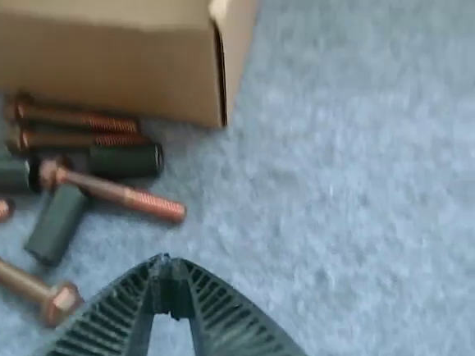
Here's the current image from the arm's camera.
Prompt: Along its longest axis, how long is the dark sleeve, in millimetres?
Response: 38mm

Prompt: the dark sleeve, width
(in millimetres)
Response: 19mm

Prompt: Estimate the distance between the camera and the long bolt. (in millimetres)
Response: 185mm

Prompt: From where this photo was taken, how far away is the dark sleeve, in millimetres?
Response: 174mm

